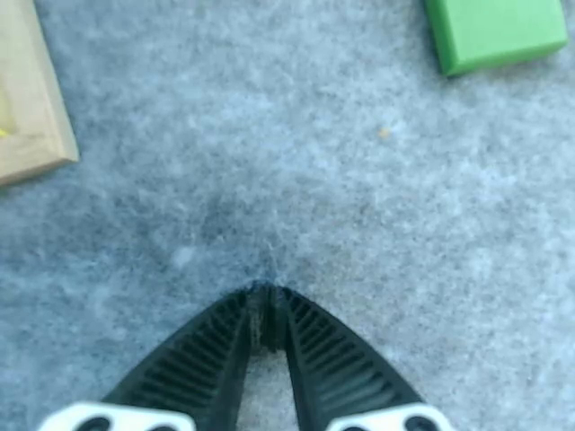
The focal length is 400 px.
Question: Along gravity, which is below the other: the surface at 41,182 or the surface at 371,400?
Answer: the surface at 41,182

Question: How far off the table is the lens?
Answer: 12.4 centimetres

